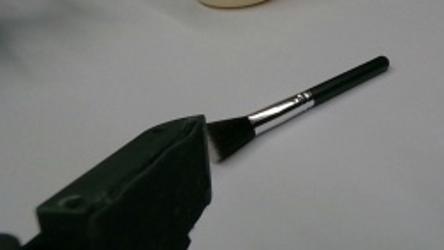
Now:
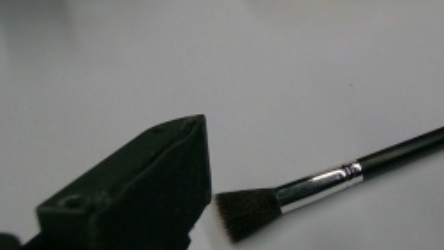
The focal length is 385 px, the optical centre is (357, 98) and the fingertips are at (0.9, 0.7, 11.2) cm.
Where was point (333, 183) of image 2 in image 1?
[292, 107]
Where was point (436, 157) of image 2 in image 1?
[366, 85]
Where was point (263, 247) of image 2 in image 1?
[244, 162]
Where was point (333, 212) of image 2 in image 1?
[296, 131]
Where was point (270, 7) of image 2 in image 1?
[205, 24]
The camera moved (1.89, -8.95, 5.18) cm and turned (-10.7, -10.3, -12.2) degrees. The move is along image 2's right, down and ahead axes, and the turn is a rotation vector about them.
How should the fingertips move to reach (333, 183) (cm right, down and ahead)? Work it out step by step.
In image 1: (292, 107)
Lens distortion: small
With the camera's turn undone = (292, 107) rotated by (10.7, 10.3, 12.2) degrees = (368, 29)
Parallax in y = 29 − 183 = -154 px
Pixels from centre = 29 − 98 = -69 px
Depth = (focal length × move down − pixels from centre × move ahead) / parallax = (385 × (-8.95) − (-69) × 5.18) / (-154) = (-3445.75 − (-357.42)) / (-154) = -3088.33 / (-154) = 20.1 cm
Right of the camera = (x − centre x) × depth / focal length = (333 − 357) × 20.1 / 385 = -1.3 cm
Down from the camera = (y − centre y) × depth / focal length = (183 − 98) × 20.1 / 385 = 4.4 cm
Offset = (right, down, depth) − fingertips = (-1.3, 4.4, 20.1) − (0.9, 0.7, 11.2) = (-2.2, 3.7, 8.9) cm
Between the fingers? no
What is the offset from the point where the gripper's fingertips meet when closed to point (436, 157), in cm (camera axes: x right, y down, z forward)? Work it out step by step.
In image 1: (366, 85)
Lens distortion: small
With the camera's turn undone = (366, 85) rotated by (10.7, 10.3, 12.2) degrees = (448, 21)
Parallax in y = 21 − 157 = -136 px
Pixels from centre = 21 − 98 = -77 px
Depth = (focal length × move down − pixels from centre × move ahead) / parallax = (385 × (-8.95) − (-77) × 5.18) / (-136) = (-3445.75 − (-398.86)) / (-136) = -3046.89 / (-136) = 22.4 cm
Right of the camera = (x − centre x) × depth / focal length = (436 − 357) × 22.4 / 385 = 4.6 cm
Down from the camera = (y − centre y) × depth / focal length = (157 − 98) × 22.4 / 385 = 3.4 cm
Offset = (right, down, depth) − fingertips = (4.6, 3.4, 22.4) − (0.9, 0.7, 11.2) = (3.7, 2.7, 11.2) cm
Between the fingers? no
